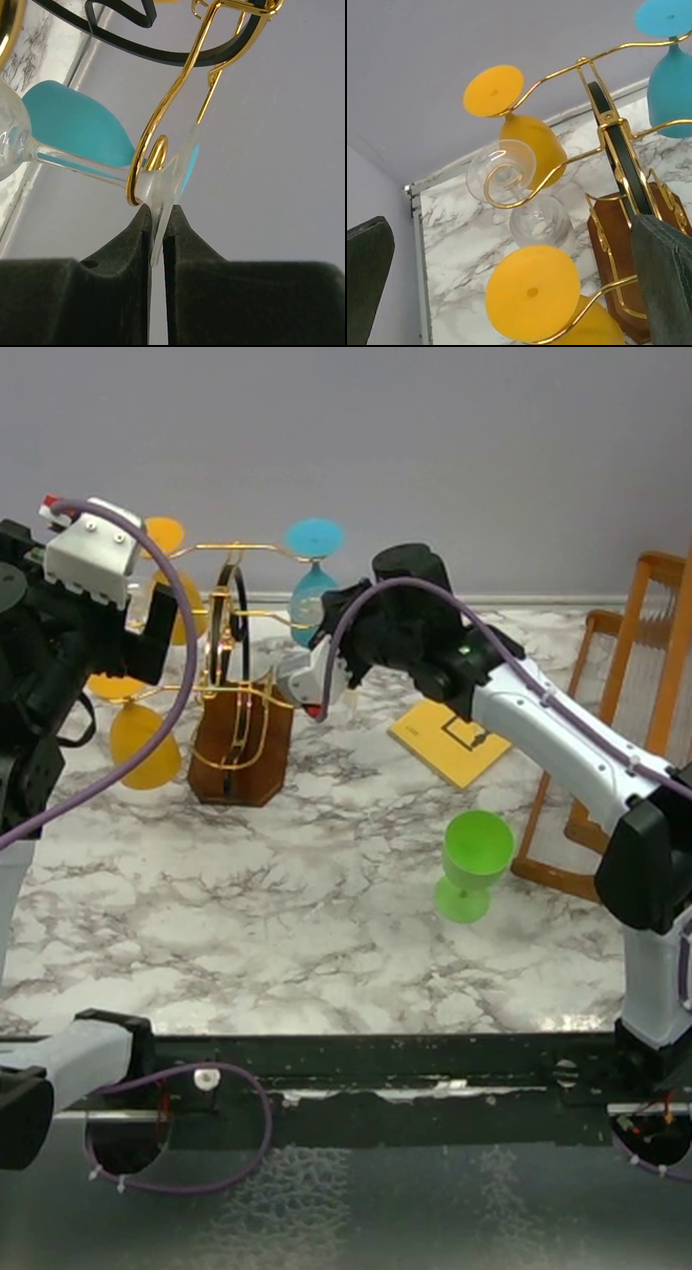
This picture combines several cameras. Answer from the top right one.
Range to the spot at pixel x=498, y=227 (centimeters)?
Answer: 68.3cm
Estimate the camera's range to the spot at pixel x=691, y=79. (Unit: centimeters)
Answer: 48.1cm
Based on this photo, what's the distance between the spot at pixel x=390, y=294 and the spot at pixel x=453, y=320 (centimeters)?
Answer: 10.6cm
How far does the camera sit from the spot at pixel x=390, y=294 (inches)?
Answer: 25.1in
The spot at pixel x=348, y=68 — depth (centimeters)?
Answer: 60.4cm
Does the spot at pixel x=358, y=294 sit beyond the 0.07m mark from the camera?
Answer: yes
